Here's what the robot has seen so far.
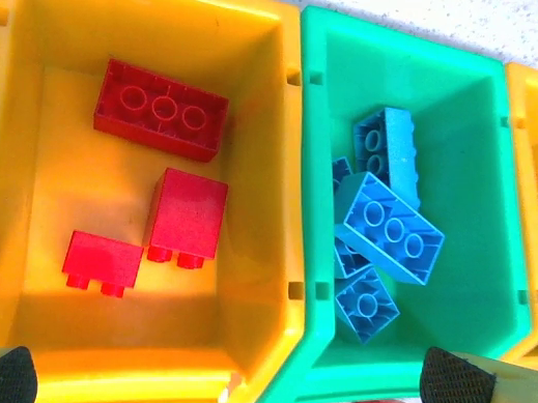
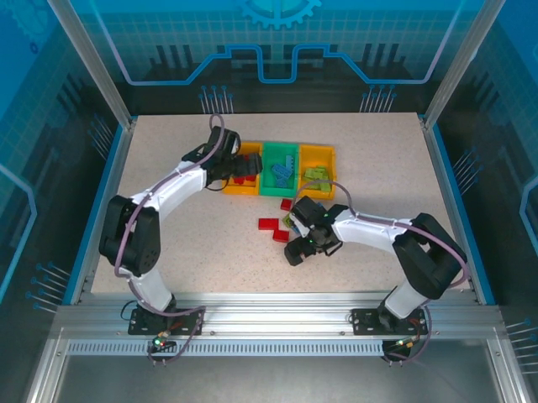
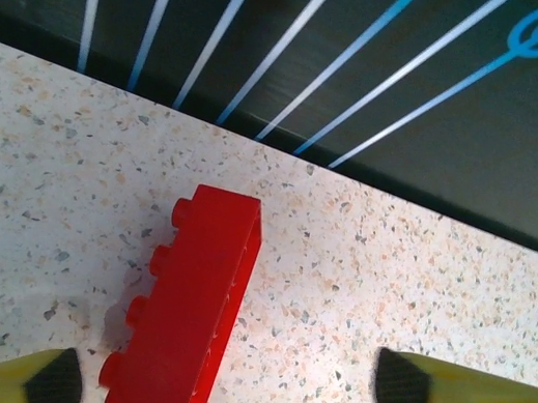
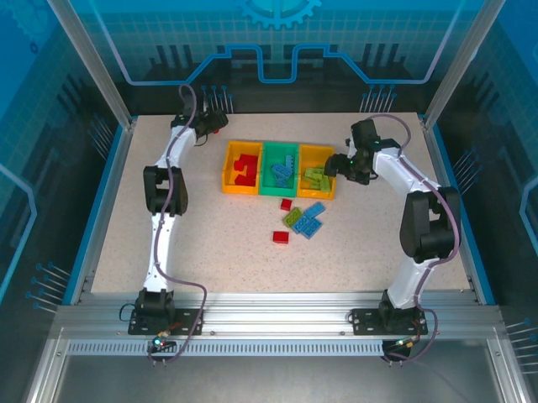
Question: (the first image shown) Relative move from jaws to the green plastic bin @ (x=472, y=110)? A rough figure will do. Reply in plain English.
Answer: Approximately 5 in to the right, 1 in up and 6 in forward.

